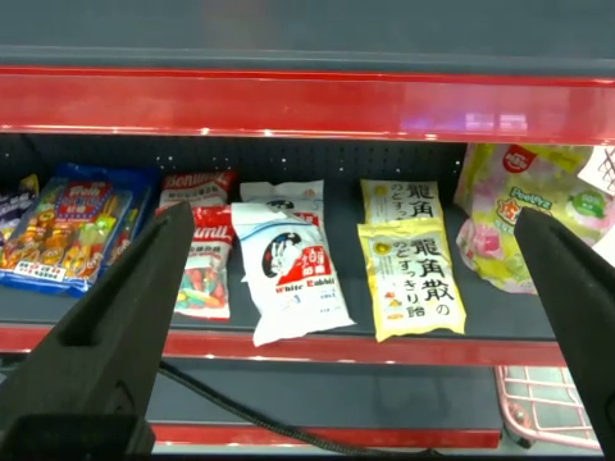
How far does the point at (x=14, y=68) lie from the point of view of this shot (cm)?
Close to 22.9 cm.
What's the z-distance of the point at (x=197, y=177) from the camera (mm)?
608 mm or so.
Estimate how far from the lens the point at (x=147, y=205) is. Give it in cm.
Around 60.2 cm.
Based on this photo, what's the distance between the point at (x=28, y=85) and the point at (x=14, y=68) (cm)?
1.0 cm
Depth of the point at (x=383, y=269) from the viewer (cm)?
It's roughly 51.3 cm from the lens.
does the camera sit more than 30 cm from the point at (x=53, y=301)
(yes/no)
yes
